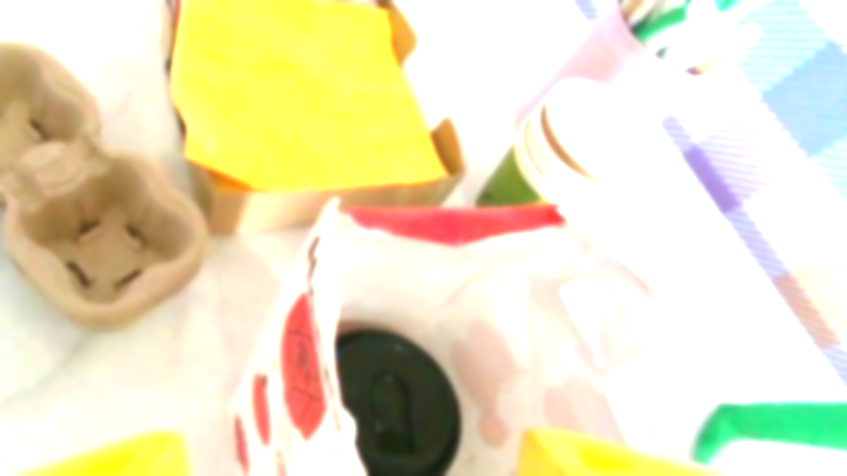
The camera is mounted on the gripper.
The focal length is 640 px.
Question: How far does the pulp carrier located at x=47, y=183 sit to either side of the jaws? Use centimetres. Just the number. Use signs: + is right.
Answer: -18.3

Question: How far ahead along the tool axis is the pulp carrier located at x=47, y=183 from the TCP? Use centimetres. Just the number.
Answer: 29.3

